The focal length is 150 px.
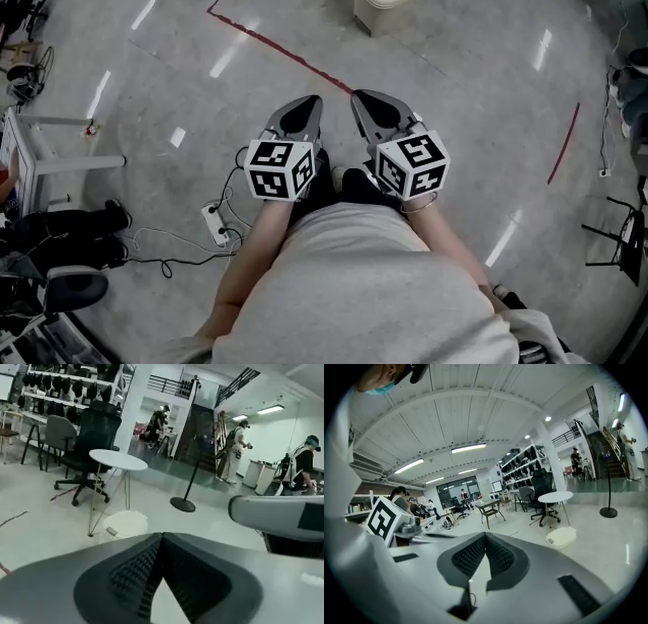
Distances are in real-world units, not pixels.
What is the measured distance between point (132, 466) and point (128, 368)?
2.02 m

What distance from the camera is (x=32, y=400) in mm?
1886

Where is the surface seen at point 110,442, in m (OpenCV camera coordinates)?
(-0.664, -0.634, 1.808)

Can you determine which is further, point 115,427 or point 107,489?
point 107,489

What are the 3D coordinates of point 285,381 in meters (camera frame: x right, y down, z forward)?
(2.341, -1.956, 1.893)

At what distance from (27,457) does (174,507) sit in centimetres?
244.9

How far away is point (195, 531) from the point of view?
1.87 m

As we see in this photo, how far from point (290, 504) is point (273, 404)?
17.281ft

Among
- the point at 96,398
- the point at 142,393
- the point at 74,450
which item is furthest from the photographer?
the point at 142,393

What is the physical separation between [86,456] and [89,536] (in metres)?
0.91

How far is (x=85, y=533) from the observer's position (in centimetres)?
126.6

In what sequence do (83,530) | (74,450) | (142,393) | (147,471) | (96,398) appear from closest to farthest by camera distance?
(83,530) < (74,450) < (96,398) < (142,393) < (147,471)

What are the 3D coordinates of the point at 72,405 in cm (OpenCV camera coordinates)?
(-134.4, -125.8, 185.0)

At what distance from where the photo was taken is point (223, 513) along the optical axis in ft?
8.54

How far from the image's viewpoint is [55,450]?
2.15 m

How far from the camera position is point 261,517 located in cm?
10.1

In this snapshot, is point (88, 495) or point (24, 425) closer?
point (88, 495)

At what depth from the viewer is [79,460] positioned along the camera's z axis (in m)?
1.45

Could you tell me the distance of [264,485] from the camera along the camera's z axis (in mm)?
3594

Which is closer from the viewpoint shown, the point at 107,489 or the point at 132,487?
the point at 107,489

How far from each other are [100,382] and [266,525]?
2.41m

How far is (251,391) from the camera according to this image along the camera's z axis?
10.795ft

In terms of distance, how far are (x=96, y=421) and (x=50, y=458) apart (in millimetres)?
1299
